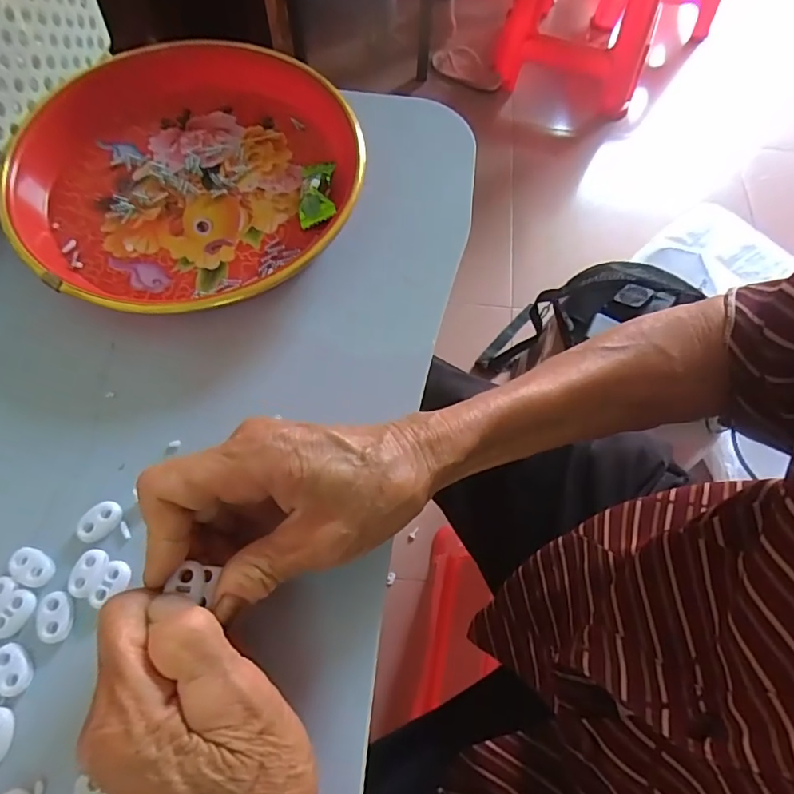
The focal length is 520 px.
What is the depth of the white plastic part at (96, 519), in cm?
25.9
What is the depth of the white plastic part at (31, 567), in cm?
24.9
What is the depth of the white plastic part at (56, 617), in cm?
24.1
